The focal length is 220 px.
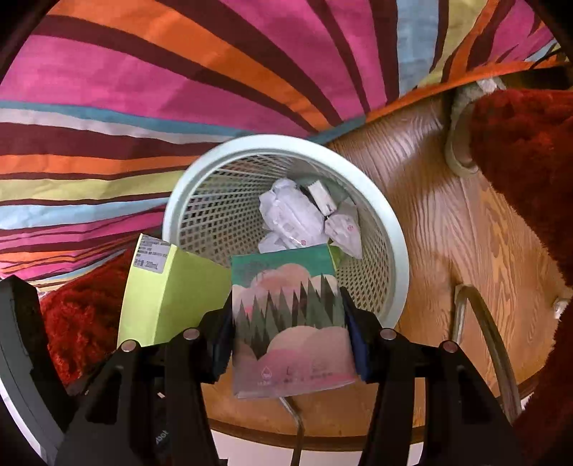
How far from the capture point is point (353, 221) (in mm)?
287

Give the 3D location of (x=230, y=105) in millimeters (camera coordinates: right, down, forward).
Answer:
(-37, -81, 115)

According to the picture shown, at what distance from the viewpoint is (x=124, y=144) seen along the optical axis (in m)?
0.093

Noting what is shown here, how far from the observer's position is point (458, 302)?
1.063ft

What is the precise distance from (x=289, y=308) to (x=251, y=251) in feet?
0.906

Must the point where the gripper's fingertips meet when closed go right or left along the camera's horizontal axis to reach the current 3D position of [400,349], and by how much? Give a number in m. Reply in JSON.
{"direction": "right", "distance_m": 0.038}

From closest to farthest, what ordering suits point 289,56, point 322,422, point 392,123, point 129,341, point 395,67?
point 129,341
point 289,56
point 395,67
point 392,123
point 322,422

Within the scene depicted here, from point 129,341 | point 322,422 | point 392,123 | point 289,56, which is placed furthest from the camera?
point 322,422

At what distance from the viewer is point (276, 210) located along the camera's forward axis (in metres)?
0.303

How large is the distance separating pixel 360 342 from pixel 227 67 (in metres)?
0.135

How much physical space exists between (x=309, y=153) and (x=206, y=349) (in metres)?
0.134

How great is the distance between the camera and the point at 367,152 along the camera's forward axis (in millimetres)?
339

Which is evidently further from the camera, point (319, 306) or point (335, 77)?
point (335, 77)

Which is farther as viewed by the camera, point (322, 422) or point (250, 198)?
point (322, 422)

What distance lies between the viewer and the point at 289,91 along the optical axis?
12.6 cm

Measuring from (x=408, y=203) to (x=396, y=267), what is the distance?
23.9 cm

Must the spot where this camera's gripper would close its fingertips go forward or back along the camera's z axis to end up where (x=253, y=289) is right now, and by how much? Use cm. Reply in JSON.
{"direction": "back", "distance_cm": 3.0}

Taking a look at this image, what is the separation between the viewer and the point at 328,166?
0.145m

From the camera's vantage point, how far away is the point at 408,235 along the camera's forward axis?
0.352 metres

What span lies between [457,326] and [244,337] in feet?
1.551

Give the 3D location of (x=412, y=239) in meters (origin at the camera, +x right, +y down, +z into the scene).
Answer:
(0.219, 0.005, 0.352)

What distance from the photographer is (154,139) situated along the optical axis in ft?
0.349

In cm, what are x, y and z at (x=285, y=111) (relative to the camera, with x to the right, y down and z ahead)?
(-0.4, -9.9, 15.4)

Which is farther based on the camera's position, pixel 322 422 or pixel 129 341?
pixel 322 422

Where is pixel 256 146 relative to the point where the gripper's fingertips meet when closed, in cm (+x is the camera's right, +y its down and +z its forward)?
(-2.7, -10.5, 2.7)

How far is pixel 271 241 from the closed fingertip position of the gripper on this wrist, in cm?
19.4

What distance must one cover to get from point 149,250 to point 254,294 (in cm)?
7.8
